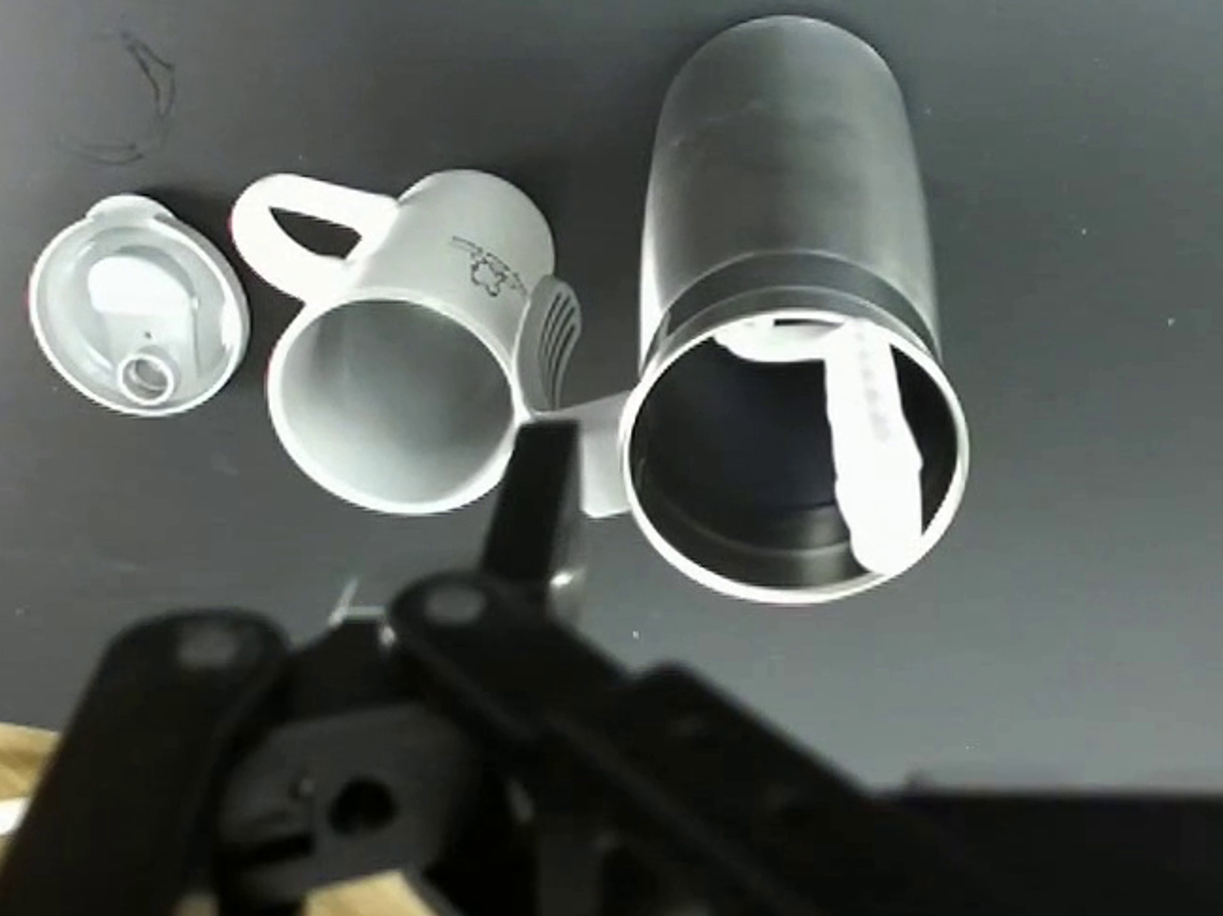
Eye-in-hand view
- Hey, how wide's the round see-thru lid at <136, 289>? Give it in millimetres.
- 87 mm
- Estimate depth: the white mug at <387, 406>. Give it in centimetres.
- 49.9 cm
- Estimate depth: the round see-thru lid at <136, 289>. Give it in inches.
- 22.2 in
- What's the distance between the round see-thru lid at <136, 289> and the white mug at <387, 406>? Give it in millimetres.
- 140 mm
